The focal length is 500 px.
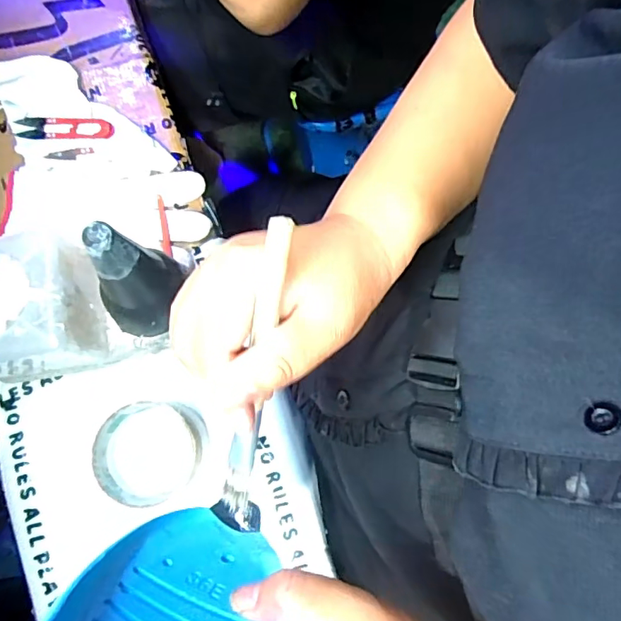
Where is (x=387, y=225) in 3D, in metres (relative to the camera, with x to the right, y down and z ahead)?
(0.039, -0.043, 0.256)

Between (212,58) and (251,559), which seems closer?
(251,559)

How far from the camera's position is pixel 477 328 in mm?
215

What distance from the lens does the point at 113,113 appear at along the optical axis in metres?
0.508

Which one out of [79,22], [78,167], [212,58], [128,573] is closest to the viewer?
[128,573]

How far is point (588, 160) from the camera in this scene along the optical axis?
184 millimetres

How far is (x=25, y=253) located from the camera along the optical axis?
38.0 cm

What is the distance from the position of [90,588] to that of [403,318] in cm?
20.5

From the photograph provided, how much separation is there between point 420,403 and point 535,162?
14.0cm

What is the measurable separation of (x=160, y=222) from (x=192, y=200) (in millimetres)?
39

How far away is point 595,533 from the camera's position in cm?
16.7

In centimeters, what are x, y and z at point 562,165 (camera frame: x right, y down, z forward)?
(9.9, -5.7, 19.5)

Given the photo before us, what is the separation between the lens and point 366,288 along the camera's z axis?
9.37 inches

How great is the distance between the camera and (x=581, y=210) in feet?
0.615

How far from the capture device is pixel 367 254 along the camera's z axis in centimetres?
24.2

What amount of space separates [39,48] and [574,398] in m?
0.613

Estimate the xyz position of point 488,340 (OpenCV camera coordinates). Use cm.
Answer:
(7.5, 1.3, 20.9)

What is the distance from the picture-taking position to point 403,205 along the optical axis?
0.851ft

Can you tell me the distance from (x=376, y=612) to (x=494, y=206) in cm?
19.1

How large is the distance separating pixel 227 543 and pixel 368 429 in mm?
102

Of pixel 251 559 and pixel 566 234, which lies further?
pixel 251 559

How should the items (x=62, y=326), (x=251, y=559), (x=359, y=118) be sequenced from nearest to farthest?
(x=251, y=559)
(x=62, y=326)
(x=359, y=118)

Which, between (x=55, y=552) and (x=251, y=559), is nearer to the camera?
(x=251, y=559)
